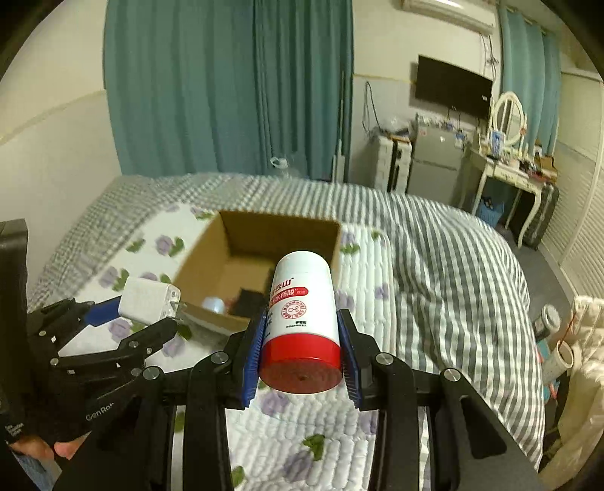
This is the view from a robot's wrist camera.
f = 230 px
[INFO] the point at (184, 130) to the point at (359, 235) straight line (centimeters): 134.9
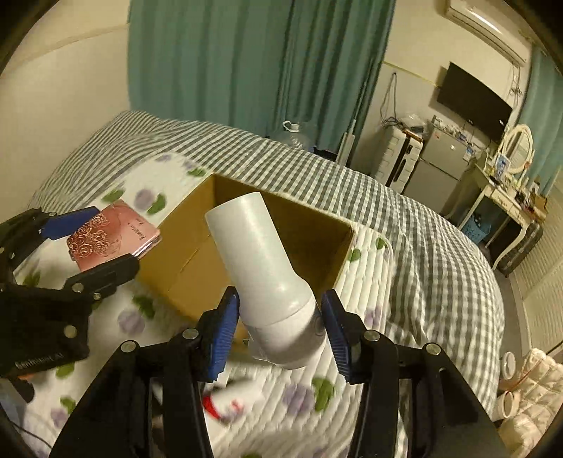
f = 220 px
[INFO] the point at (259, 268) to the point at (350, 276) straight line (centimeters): 27.2
